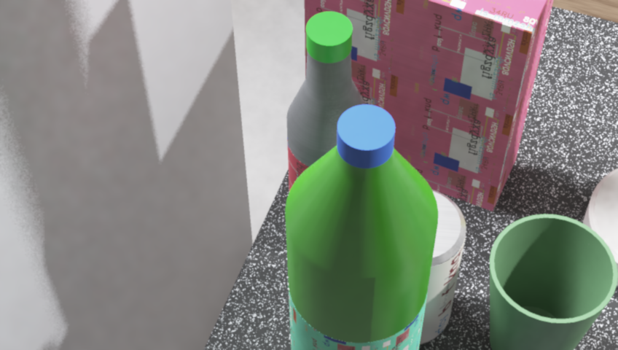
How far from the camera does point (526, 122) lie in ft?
3.23

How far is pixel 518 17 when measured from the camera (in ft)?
2.51

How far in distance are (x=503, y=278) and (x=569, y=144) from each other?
0.19m

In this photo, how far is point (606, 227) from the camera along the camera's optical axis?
878 millimetres

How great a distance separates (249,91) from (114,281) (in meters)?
0.74

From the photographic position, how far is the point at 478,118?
84.7 cm

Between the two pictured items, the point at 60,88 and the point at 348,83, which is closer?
the point at 348,83

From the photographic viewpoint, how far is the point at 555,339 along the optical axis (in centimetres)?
77.5

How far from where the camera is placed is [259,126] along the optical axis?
1790 mm

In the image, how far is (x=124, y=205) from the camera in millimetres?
1107

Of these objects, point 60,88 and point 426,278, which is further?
point 60,88

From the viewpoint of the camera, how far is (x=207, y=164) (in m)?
1.32

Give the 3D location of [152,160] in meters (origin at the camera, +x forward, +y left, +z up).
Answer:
(1.146, 0.158, 0.014)

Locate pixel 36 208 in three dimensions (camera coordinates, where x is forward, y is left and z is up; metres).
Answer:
(0.917, 0.221, -0.027)

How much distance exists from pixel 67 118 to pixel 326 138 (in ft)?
0.82

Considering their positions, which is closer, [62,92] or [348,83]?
[348,83]

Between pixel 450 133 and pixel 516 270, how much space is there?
4.65 inches
